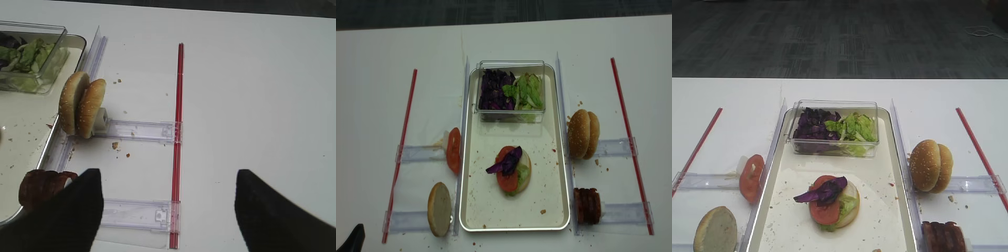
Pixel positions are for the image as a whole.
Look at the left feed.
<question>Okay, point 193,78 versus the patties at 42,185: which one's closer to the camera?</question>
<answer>The patties at 42,185</answer>
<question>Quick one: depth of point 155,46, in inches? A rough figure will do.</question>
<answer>21 inches</answer>
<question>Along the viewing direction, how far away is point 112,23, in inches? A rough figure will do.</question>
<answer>23 inches</answer>
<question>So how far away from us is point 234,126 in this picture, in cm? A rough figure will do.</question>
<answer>42 centimetres</answer>
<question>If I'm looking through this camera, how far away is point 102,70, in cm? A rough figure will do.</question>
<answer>48 centimetres</answer>
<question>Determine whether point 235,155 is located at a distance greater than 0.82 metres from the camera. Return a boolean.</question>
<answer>False</answer>
